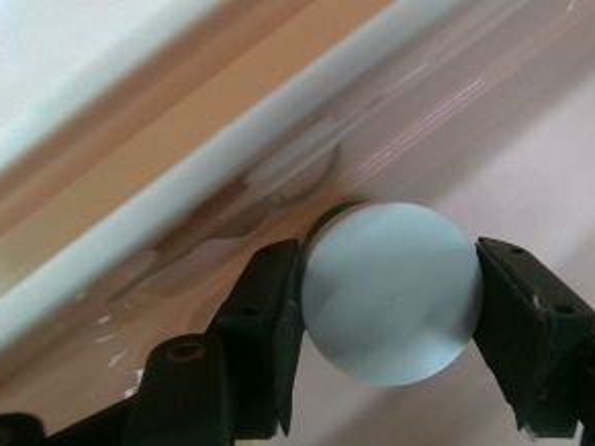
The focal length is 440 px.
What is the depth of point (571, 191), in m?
0.16
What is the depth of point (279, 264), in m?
0.09
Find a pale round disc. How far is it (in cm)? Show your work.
Location: (391, 273)
Edge pixels: (392, 203), (392, 383)
Apparent span = 383 − 203 = 180 px
Actual span ≈ 3.9 cm
Depth = focal length × actual span / apparent span = 440 × 3.9 / 180 = 9.5 cm
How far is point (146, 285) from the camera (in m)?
0.15
